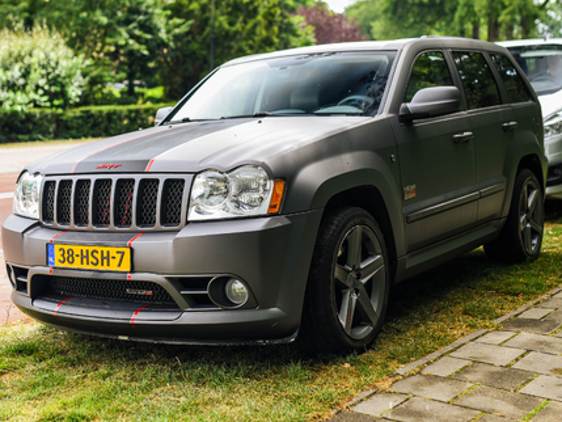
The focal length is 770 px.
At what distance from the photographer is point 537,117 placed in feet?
22.0

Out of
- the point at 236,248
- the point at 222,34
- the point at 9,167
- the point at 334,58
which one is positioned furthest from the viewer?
the point at 222,34

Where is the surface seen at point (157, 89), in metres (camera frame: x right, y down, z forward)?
(-6.63, -6.52, 41.43)

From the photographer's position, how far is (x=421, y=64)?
17.0 ft

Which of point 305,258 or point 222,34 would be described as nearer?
point 305,258

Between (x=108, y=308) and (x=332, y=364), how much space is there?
118cm

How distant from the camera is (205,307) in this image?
12.2 ft

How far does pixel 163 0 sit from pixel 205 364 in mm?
36265

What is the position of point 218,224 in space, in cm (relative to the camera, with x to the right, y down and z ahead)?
(-30, 6, 365)

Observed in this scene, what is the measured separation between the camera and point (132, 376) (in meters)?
3.95

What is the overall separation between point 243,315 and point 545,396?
1.43 m

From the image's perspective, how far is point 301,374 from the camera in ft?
12.7

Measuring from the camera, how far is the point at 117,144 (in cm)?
437

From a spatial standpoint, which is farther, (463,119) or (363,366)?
(463,119)

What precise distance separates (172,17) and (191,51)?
2.38 meters

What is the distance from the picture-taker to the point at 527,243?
651 centimetres

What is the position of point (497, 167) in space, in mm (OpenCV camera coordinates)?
(1627, -331, 5863)

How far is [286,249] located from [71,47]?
3090 cm

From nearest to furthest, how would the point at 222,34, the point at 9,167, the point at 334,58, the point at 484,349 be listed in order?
the point at 484,349, the point at 334,58, the point at 9,167, the point at 222,34

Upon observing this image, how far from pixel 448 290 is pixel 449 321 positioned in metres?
0.84

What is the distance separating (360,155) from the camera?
167 inches

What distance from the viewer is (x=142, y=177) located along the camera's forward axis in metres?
3.82
